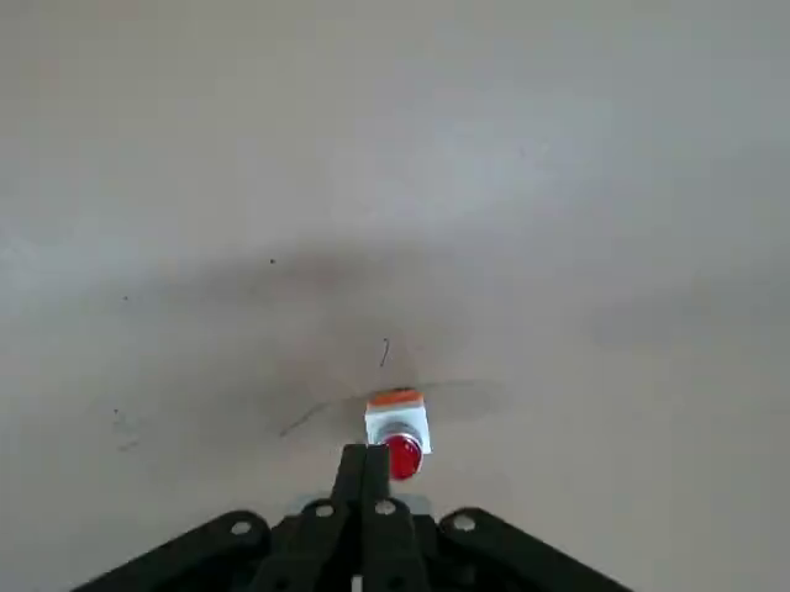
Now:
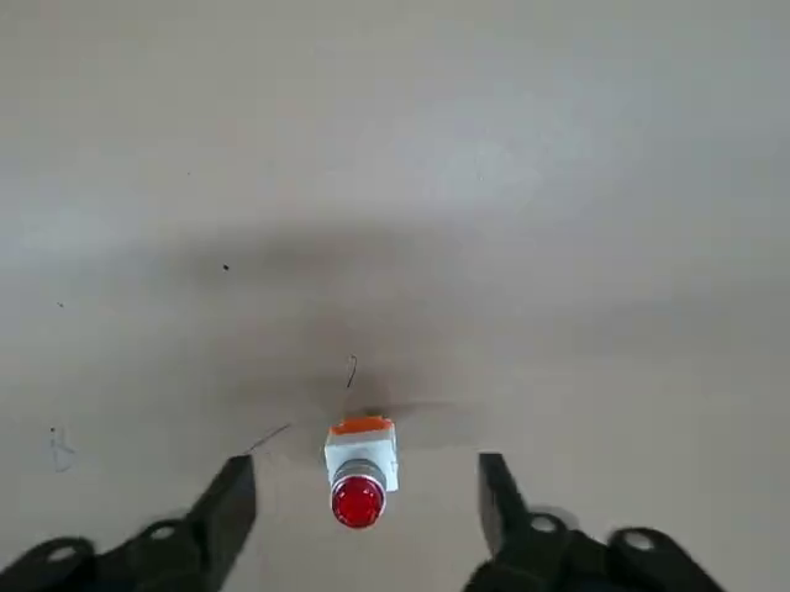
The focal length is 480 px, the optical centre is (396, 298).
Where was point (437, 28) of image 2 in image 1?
[453, 49]
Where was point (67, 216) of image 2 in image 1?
[131, 219]
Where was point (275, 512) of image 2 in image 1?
[316, 483]
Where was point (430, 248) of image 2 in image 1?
[451, 240]
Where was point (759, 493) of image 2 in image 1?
[753, 455]
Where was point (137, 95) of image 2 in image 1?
[194, 113]
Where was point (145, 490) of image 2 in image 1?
[197, 465]
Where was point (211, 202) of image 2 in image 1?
[258, 204]
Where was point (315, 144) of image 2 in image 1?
[349, 151]
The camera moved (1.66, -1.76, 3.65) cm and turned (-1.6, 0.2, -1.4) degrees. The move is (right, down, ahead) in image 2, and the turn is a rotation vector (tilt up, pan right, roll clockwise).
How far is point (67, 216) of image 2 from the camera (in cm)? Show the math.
Match in image 1: (131, 219)
Lens distortion: small
Without the rotation = (131, 219) rotated by (1.6, -0.2, 1.4) degrees = (130, 198)
Parallax in x = 130 - 67 = 63 px
Pixels from centre = 130 - 396 = -266 px
Depth = (focal length * move right - pixels from centre * move ahead) / parallax = (480 * 1.66 - (-266) * 3.65) / 63 = (796.8 - (-970.9)) / 63 = 1767.7 / 63 = 28.1 cm
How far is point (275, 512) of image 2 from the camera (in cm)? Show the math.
Match in image 1: (316, 483)
Lens distortion: small
Without the rotation = (316, 483) rotated by (1.6, -0.2, 1.4) degrees = (311, 466)
Parallax in y = 466 - 512 = -46 px
Pixels from centre = 466 - 298 = 168 px
Depth = (focal length * move down - pixels from centre * move ahead) / parallax = (480 * (-1.76) - 168 * 3.65) / (-46) = (-844.8 - 613.2) / (-46) = -1458 / (-46) = 31.7 cm
